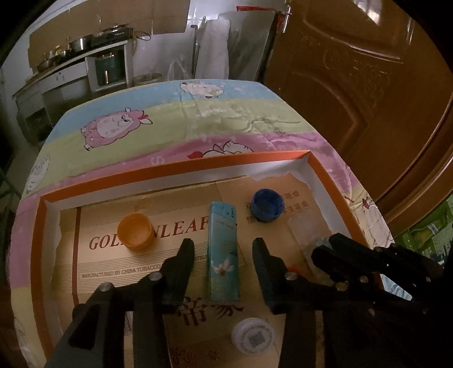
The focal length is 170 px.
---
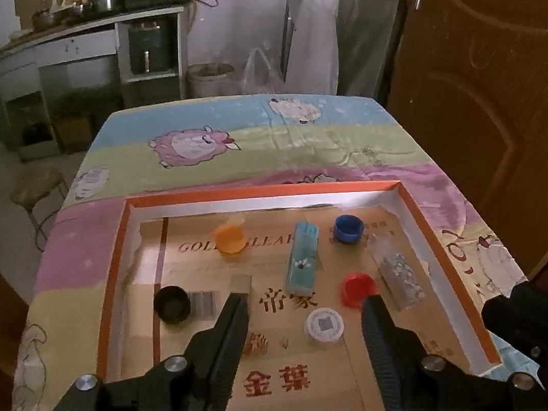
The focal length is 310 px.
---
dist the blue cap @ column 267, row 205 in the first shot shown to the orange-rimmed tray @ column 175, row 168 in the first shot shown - 88 mm
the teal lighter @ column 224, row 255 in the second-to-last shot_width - 22 mm
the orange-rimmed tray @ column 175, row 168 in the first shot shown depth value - 145 mm
